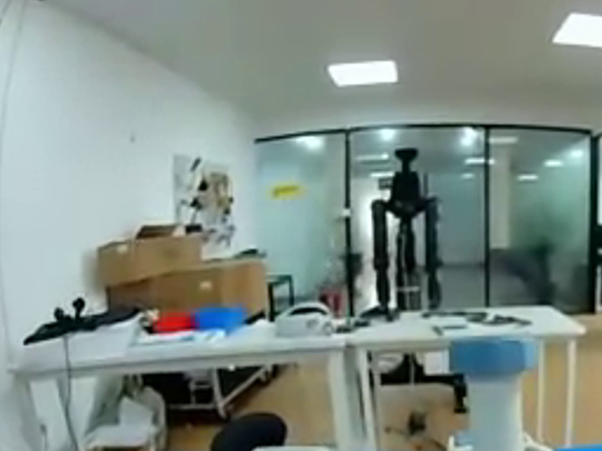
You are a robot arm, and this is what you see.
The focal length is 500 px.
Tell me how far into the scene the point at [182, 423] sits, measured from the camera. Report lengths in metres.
3.050m

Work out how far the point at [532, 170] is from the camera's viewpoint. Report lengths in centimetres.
532.9cm

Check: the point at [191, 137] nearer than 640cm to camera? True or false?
true

